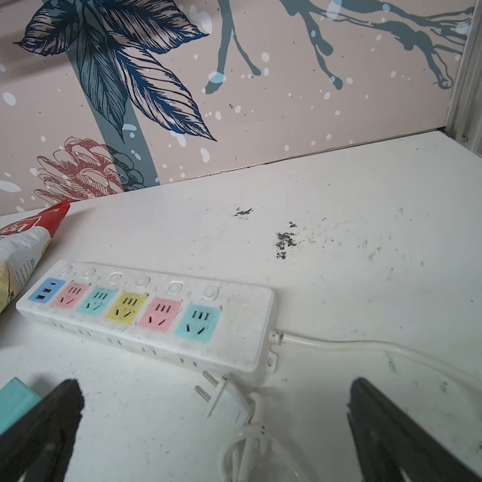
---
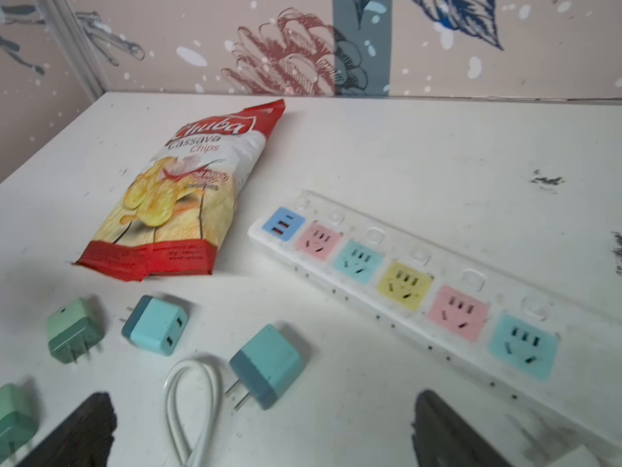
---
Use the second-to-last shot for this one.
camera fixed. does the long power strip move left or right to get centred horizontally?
right
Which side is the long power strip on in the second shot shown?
right
